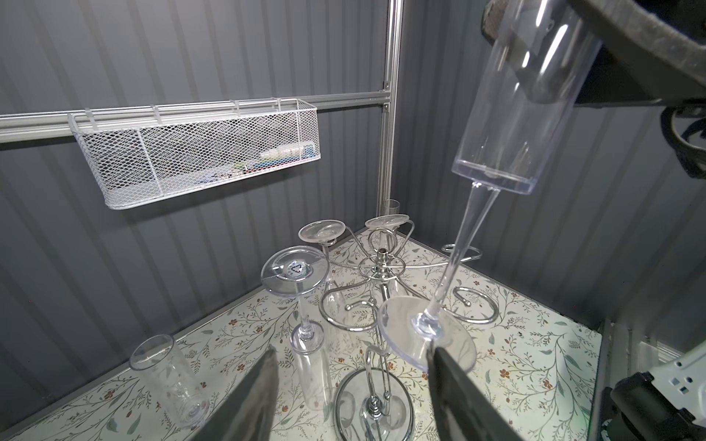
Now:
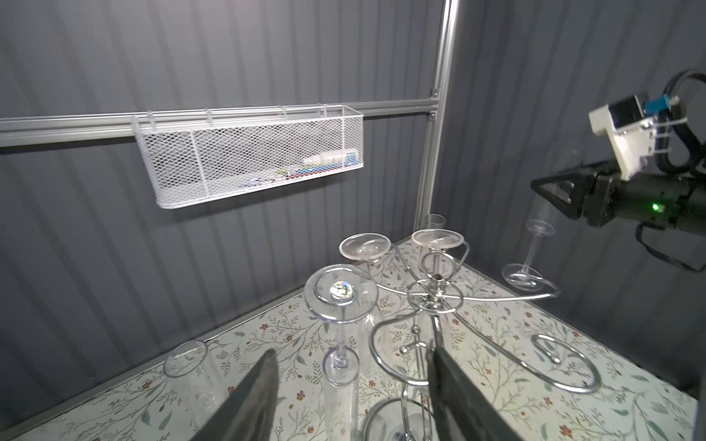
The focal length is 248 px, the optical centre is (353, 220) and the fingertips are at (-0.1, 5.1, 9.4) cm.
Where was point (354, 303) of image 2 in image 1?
[309, 278]
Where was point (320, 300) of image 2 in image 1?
[278, 278]
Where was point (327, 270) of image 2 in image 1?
[284, 252]
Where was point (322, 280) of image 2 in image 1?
[279, 262]
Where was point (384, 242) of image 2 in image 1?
[340, 226]
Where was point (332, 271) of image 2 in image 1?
[288, 253]
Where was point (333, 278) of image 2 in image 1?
[290, 258]
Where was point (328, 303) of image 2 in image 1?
[285, 280]
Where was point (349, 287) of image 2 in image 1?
[304, 265]
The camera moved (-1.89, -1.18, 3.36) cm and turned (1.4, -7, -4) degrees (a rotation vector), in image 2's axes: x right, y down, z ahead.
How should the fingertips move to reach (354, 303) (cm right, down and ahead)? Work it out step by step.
Same point in image 1: (309, 278)
Lens distortion: small
With the camera's turn undone = (309, 278) rotated by (-1.4, 7, 4) degrees = (335, 281)
Disparity in y = 281 - 303 = -22 px
Pixels from centre = 281 - 220 = 61 px
Depth = (focal length * move down - pixels from centre * move ahead) / disparity = (248 * (-1.18) - 61 * 3.36) / (-22) = (-292.64 - 204.96) / (-22) = -497.6 / (-22) = 22.6 cm
Right of the camera ~ 0.1 cm
Down from the camera ~ 7.0 cm
From the fingertips = (right, down, depth) - fingertips = (0.1, 7.0, 22.6) - (-0.1, 5.1, 9.4) = (0.2, 1.9, 13.2) cm
Between the fingers? no
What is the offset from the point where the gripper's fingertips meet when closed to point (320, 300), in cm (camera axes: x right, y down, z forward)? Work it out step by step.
Same point in image 1: (278, 278)
Lens distortion: small, but non-square pixels can throw off triangulation
Depth by eye ~ 23.2 cm
Right of the camera ~ -3.1 cm
Down from the camera ~ 6.9 cm
From the fingertips = (right, down, depth) - fingertips = (-3.1, 6.9, 23.2) - (-0.1, 5.1, 9.4) = (-3.0, 1.8, 13.8) cm
Between the fingers? no
